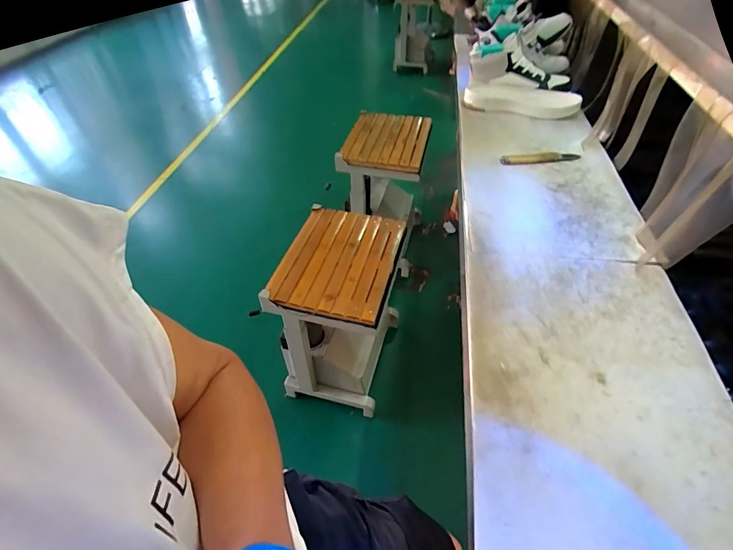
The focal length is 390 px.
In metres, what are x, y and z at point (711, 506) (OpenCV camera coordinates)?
(0.341, 0.228, 0.386)

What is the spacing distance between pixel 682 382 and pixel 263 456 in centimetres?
48.7

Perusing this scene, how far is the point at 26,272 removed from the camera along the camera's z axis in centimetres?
20.0

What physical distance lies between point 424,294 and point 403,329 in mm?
199

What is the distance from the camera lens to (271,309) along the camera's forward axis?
932mm

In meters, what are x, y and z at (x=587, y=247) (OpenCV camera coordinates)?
(0.367, -0.045, 0.650)

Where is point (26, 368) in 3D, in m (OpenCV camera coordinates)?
(-0.168, 0.046, 0.194)

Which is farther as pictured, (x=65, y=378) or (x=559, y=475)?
(x=559, y=475)

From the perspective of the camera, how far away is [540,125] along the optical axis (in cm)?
93.2

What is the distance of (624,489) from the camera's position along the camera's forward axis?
0.400 meters

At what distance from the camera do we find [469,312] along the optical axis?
1.813 ft

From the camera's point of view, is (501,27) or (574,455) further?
(501,27)

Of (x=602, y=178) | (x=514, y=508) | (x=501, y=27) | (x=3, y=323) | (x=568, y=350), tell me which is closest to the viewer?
(x=3, y=323)

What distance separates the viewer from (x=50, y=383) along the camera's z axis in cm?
20.3

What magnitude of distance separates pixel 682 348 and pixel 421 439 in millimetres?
842

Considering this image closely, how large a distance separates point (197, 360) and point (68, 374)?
0.496 ft

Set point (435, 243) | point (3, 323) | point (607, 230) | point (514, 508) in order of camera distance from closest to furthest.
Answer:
point (3, 323)
point (514, 508)
point (607, 230)
point (435, 243)

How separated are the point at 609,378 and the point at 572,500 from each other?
0.162 metres

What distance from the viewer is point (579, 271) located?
609 mm

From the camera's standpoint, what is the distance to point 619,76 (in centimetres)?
81.5

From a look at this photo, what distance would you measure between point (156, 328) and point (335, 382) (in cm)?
91.5

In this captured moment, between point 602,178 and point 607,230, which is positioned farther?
point 602,178

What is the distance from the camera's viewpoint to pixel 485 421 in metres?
0.449
